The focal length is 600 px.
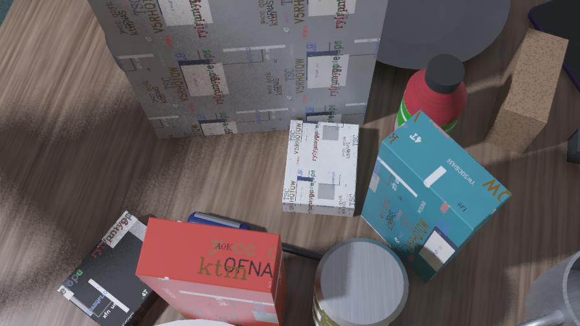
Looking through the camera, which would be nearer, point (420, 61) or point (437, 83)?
point (437, 83)

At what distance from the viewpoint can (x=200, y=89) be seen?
0.519m

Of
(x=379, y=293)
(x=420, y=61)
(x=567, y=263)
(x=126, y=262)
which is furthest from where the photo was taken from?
(x=420, y=61)

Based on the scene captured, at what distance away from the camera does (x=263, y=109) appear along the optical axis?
560 millimetres

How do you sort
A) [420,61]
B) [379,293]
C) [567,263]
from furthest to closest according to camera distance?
[420,61] > [567,263] > [379,293]

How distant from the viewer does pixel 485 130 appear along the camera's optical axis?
1.964 ft

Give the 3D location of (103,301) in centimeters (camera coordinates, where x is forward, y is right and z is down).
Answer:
(51.2, -15.9, 11.8)

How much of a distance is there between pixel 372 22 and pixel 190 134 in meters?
0.232

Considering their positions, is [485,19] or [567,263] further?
[485,19]

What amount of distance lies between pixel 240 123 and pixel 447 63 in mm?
205

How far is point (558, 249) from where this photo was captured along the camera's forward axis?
1.803ft

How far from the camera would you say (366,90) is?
54.0 cm

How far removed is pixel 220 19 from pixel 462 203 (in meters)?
0.212

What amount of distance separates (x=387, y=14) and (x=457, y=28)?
76 mm

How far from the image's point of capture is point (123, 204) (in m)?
0.575

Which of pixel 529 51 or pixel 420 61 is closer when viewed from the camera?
pixel 529 51

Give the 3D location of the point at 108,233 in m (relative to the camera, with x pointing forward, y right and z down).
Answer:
(0.536, -0.162, 0.063)

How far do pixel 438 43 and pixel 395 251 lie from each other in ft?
0.756

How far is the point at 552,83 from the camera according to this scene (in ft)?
1.772

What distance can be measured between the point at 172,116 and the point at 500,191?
0.304m

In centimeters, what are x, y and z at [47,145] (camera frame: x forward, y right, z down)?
(60.2, -24.3, -1.8)

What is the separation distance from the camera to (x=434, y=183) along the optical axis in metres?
0.402

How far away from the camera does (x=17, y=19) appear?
663 mm
